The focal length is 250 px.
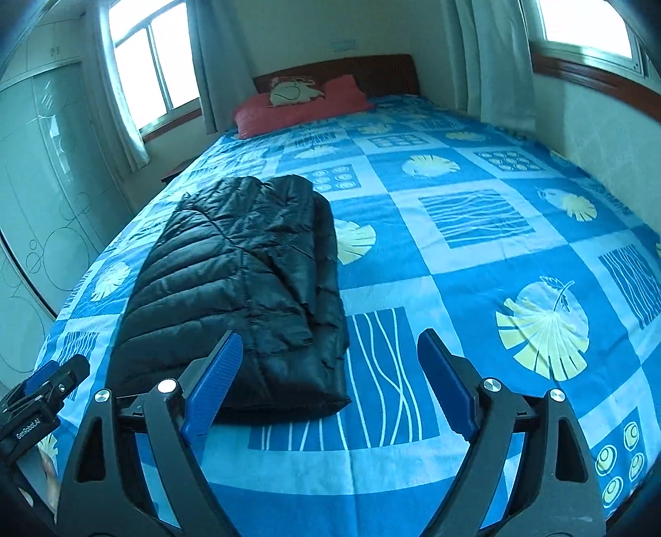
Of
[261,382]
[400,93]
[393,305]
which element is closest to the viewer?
[261,382]

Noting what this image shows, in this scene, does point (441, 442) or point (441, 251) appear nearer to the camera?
point (441, 442)

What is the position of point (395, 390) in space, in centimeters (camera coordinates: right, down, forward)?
(5.6, 10.3, 19.6)

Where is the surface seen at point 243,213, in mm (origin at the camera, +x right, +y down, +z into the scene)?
(-104, -65, 288)

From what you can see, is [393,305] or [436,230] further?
[436,230]

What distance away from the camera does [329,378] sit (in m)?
0.160

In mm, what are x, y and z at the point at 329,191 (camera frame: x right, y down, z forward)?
(-3, -154, 501)

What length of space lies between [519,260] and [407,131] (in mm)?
682

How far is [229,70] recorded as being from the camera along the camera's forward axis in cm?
128.3

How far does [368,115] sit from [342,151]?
63.9 centimetres

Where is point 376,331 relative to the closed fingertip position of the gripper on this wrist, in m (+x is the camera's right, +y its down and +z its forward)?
(0.044, 0.025, 0.119)

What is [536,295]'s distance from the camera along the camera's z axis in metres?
0.227

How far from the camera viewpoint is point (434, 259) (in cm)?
30.7

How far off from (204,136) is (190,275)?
6.527ft

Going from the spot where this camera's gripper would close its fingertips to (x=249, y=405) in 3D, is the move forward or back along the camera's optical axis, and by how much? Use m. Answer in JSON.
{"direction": "forward", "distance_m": 0.023}

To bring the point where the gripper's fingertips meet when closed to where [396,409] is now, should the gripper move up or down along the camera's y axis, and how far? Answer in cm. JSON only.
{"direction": "down", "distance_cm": 7.8}

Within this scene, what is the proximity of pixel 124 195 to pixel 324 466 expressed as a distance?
277.2cm

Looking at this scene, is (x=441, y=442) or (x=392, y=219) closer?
(x=441, y=442)

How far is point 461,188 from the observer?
0.425m

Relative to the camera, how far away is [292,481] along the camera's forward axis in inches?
5.66

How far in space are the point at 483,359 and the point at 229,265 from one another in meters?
0.242

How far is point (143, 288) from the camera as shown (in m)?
0.216

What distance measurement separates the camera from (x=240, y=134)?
1334mm

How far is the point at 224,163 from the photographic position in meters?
0.901

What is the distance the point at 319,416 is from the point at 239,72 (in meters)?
1.978

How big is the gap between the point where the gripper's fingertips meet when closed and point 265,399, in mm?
67

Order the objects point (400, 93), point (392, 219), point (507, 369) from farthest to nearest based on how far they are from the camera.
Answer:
point (400, 93) → point (392, 219) → point (507, 369)
